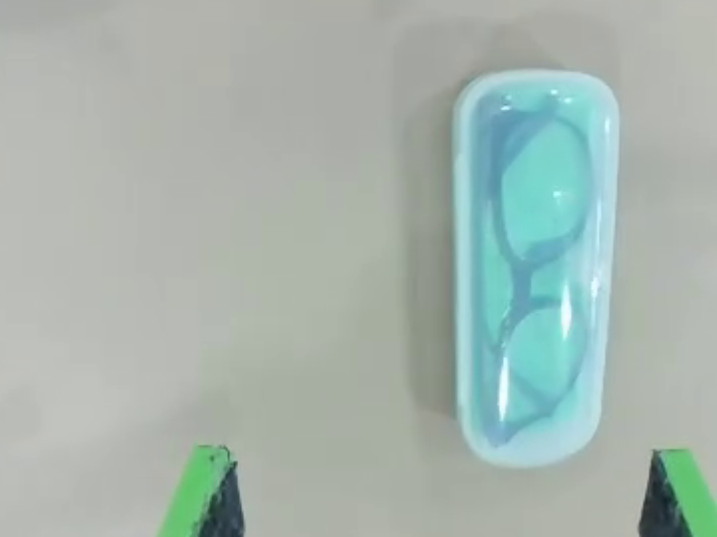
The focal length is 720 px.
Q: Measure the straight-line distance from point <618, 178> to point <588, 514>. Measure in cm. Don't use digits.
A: seventeen centimetres
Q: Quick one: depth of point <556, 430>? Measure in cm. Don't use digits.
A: twenty-nine centimetres
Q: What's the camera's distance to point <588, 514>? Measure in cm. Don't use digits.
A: thirty-four centimetres
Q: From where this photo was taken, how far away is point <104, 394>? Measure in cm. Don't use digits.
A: twenty-nine centimetres
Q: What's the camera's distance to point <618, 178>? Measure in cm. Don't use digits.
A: twenty-eight centimetres
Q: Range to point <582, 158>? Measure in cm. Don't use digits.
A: twenty-six centimetres
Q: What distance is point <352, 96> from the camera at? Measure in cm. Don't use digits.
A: twenty-six centimetres
